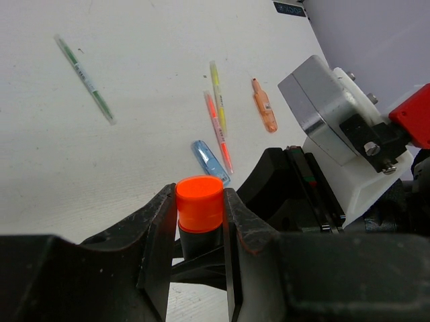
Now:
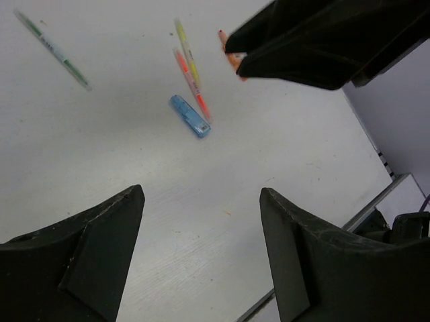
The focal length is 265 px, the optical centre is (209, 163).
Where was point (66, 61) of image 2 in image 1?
[95, 92]
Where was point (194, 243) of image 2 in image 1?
[194, 307]
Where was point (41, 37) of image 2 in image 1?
[76, 65]
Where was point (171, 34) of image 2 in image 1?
[205, 76]
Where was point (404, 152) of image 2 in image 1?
hidden
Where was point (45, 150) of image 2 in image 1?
[54, 183]
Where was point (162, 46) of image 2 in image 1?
[194, 88]
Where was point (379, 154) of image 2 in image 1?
hidden
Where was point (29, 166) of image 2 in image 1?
[35, 198]
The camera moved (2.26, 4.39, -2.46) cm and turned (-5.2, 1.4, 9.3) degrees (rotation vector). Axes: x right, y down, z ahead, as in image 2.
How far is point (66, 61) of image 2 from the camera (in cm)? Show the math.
Same point in image 1: (95, 92)
Lens distortion: small
With the camera's turn undone = (95, 92) rotated by (5.2, -1.4, -9.3) degrees = (72, 86)
Disparity in y = 86 - 61 = 25 px
Pixels from centre = 86 - 163 = -77 px
Depth = (focal length * move down - pixels from centre * move ahead) / disparity = (265 * 4.39 - (-77) * (-2.46)) / 25 = (1163.35 - 189.42) / 25 = 973.93 / 25 = 39.0 cm
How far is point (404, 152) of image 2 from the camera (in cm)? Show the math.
Same point in image 1: hidden, so can't triangulate
Depth by eye ≈ 67.2 cm
